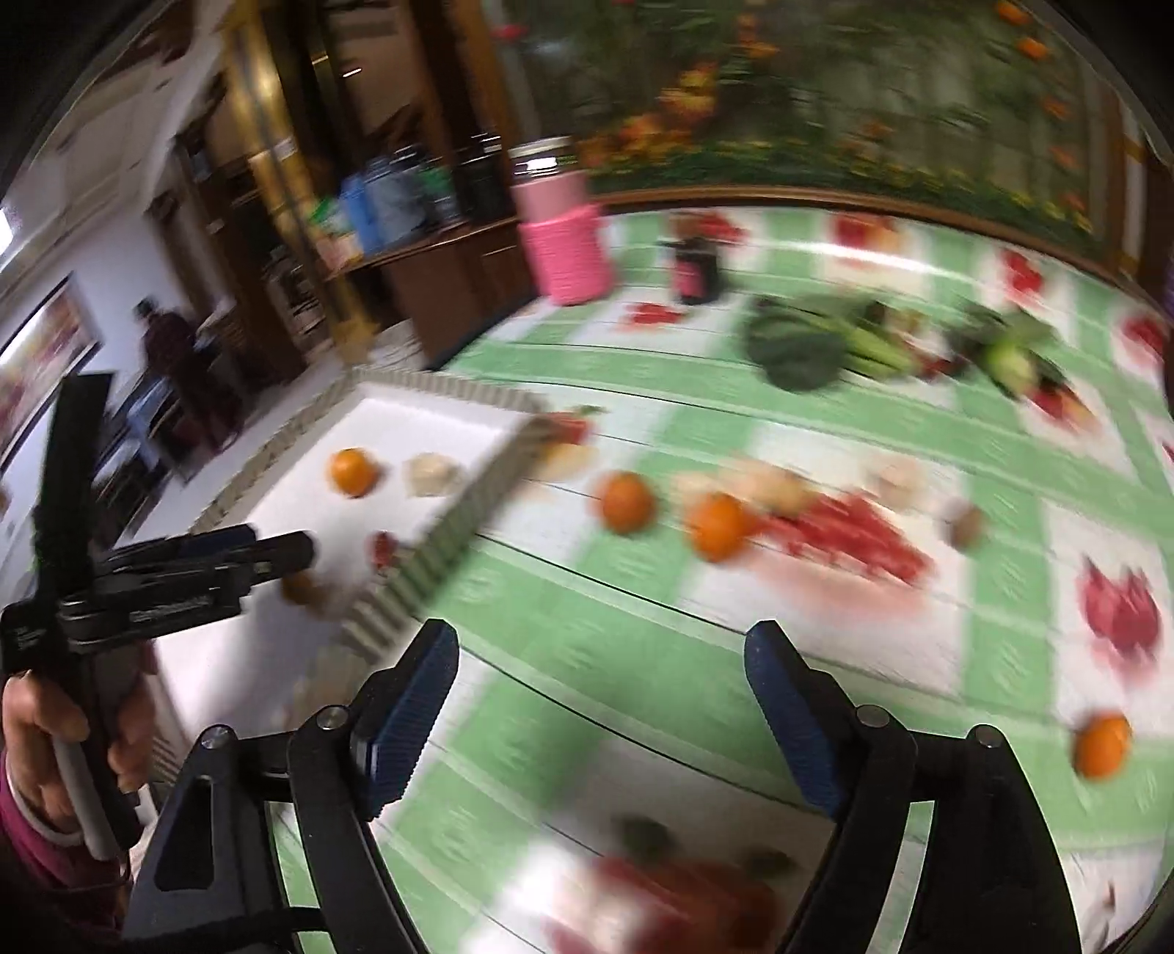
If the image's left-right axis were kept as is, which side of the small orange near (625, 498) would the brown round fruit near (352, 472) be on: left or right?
left
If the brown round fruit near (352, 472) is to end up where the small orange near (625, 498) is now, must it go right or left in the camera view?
right
